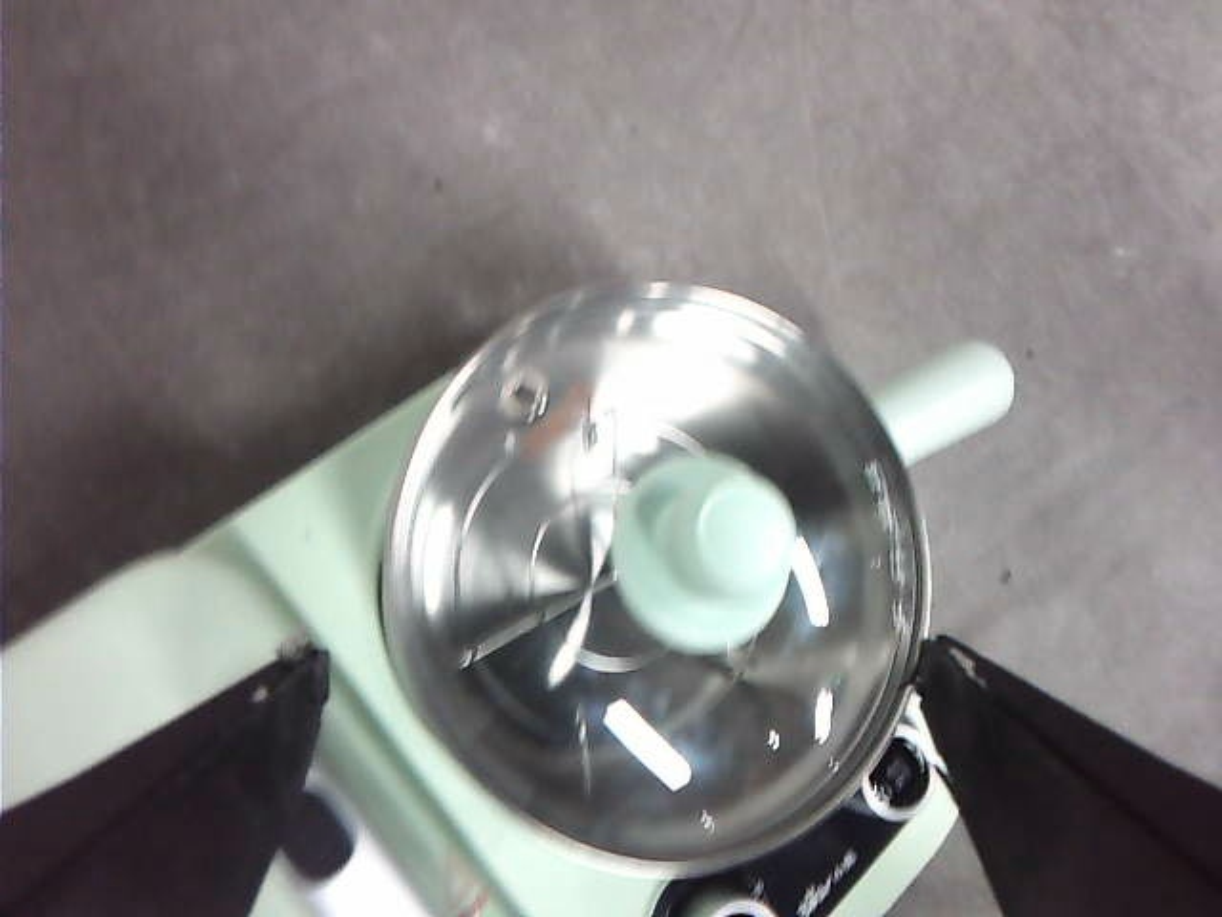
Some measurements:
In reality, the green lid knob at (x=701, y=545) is 0.044 metres wide.
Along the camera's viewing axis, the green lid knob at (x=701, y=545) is 0.199 metres out.
